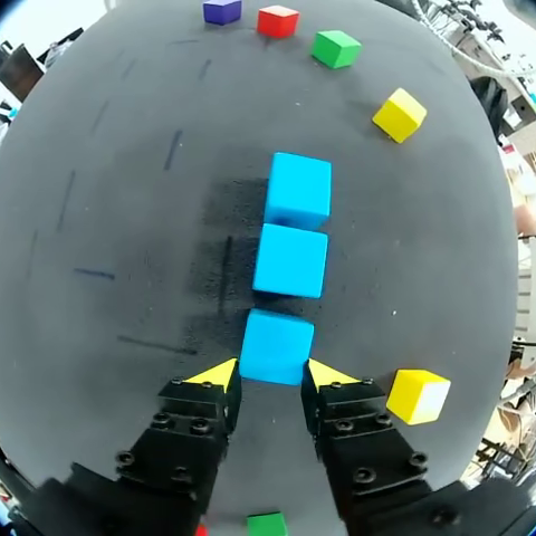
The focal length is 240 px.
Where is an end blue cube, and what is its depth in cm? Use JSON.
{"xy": [276, 346], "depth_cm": 10.4}
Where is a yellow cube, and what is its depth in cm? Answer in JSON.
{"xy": [417, 394], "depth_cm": 11.0}
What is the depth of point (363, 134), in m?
0.146
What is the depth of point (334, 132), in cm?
14.3
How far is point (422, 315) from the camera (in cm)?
14.2
